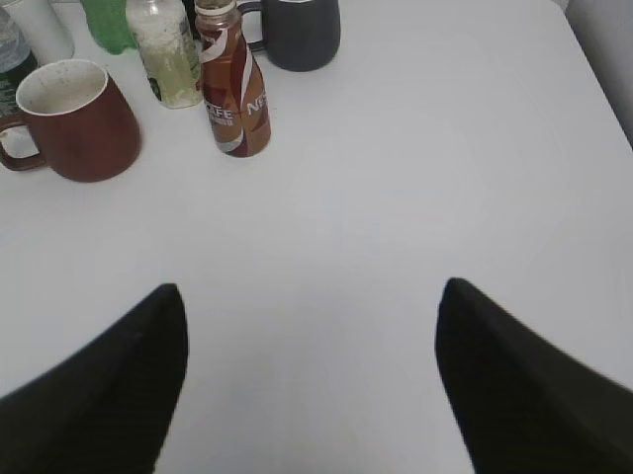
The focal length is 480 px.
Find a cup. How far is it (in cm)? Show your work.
Location: (77, 118)
Opposite edges: (70, 59), (70, 179)
Size in pixels = 179 − 59 = 120 px
Physical size ≈ 10.7 cm
Distance = focal length × physical size / size in pixels = 480 × 10.7 / 120 = 42.8 cm
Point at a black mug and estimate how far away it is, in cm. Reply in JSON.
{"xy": [300, 29], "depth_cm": 50.3}
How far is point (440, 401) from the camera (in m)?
0.326
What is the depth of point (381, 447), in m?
0.312
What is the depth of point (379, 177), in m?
0.446
